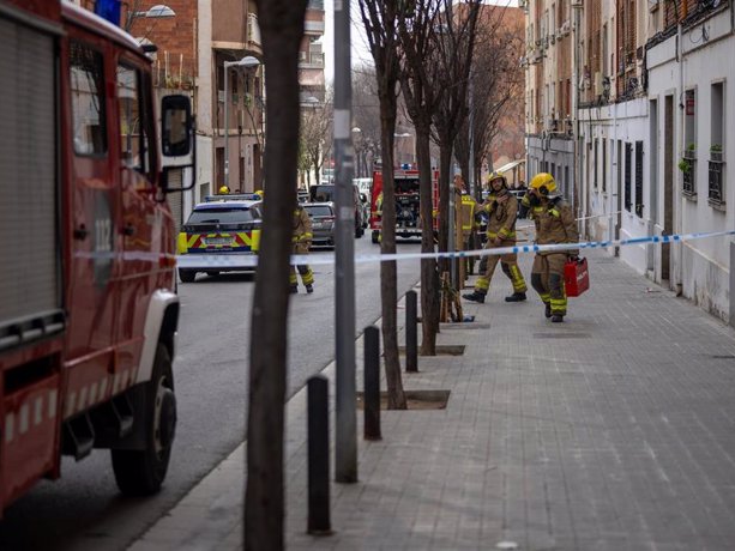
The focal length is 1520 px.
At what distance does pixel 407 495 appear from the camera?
834 cm

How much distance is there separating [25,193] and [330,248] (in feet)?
128

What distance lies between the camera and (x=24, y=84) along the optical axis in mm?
6319

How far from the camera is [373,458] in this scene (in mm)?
9523

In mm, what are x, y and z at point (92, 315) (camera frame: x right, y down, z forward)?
(-1327, 194, 7338)

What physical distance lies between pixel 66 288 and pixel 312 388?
1293 millimetres

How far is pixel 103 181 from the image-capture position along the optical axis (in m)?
7.61

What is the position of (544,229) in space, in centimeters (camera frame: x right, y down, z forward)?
(232, -60, 1980)

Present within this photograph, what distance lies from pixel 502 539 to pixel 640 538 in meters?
0.67

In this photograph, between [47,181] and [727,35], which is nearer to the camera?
[47,181]

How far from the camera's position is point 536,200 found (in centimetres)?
1963

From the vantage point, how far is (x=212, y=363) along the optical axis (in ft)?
51.1

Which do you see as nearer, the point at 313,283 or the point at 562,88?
the point at 313,283

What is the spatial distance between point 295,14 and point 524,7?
7049cm

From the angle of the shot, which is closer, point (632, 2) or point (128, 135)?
point (128, 135)

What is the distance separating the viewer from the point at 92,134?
7.53m

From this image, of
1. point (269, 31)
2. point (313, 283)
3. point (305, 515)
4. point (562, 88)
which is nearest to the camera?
point (269, 31)

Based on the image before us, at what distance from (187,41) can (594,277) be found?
94.6ft

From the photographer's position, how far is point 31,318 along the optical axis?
20.5 feet

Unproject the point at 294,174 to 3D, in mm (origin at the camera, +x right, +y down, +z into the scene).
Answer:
(-263, -364, 5450)

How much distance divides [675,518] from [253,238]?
892 inches

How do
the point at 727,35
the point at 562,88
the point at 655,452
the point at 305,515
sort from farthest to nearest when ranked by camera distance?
the point at 562,88
the point at 727,35
the point at 655,452
the point at 305,515

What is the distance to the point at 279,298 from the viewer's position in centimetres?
545
